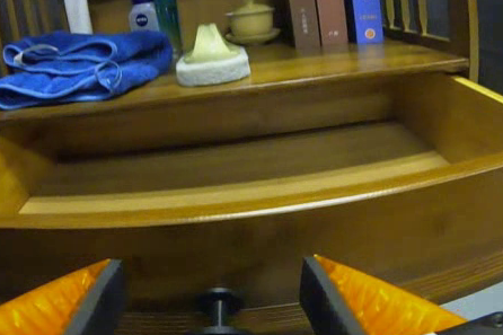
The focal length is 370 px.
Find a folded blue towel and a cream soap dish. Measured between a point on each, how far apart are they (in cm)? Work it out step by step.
Folded blue towel: pixel (80, 67), depth ≈ 37.4 cm
Cream soap dish: pixel (212, 59), depth ≈ 34.8 cm
Offset in the image plane ≈ 14.1 cm
Depth offset = 37.4 - 34.8 = 2.6 cm
Straight-line distance = √(offset in the image plane² + depth offset²) = √(14.1² + 2.6²) = 14.3 cm
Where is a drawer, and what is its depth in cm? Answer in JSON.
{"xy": [261, 239], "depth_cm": 14.8}
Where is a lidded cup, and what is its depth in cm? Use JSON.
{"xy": [253, 20], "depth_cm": 53.9}
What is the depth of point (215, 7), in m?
0.628
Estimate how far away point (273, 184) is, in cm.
36.9
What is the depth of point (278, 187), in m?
0.362
